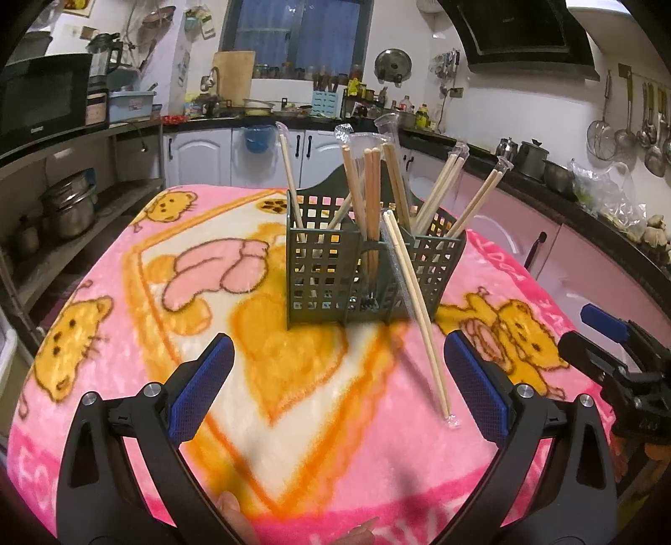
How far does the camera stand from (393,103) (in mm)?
1675

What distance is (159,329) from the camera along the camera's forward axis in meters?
0.219

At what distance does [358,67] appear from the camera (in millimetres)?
1559

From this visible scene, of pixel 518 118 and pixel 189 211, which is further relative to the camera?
pixel 518 118

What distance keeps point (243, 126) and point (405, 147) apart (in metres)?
0.859

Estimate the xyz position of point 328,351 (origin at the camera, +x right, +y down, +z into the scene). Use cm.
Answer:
(-0.6, 8.1, 23.7)

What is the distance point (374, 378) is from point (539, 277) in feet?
1.604

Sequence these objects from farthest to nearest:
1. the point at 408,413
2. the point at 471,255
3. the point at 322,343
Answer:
the point at 471,255, the point at 322,343, the point at 408,413

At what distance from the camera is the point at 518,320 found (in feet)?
1.004

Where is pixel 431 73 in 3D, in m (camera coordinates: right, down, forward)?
(0.757, -1.528, 1.518)

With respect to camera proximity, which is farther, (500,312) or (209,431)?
(500,312)

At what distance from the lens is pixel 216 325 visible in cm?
24.2

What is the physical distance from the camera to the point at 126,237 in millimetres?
357

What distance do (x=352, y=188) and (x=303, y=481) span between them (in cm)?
21.7

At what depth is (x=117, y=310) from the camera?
0.730ft

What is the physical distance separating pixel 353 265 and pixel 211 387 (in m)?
0.170

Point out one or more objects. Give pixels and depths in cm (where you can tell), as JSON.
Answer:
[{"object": "dark green mesh utensil holder", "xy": [323, 273]}, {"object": "dark counter", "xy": [565, 196]}, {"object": "pink cartoon blanket", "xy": [125, 293], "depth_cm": 24.8}, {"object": "microwave", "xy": [37, 100]}]

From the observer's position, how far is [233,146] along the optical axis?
49.10 inches
